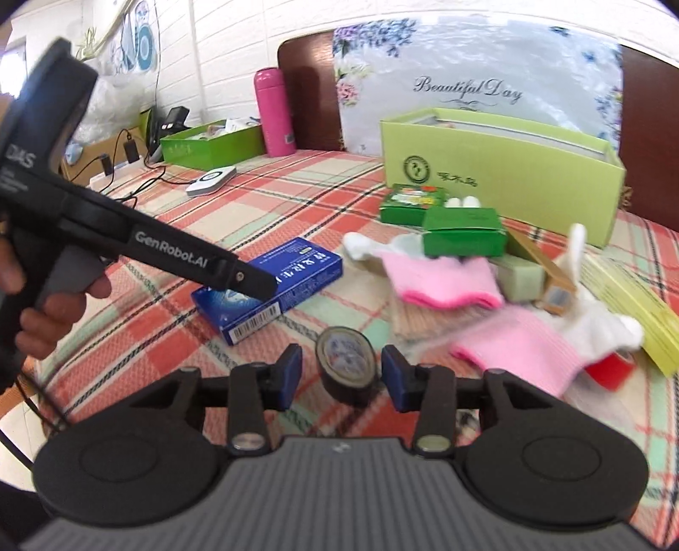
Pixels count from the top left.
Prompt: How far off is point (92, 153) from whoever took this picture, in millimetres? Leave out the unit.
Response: 804

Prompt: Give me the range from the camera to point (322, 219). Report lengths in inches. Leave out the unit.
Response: 13.3

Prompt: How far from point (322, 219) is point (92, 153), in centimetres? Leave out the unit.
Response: 104.7

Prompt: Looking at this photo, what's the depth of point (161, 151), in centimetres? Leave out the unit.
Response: 73.3

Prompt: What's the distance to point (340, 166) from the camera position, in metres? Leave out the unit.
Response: 0.483

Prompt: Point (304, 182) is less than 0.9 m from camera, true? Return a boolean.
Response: True

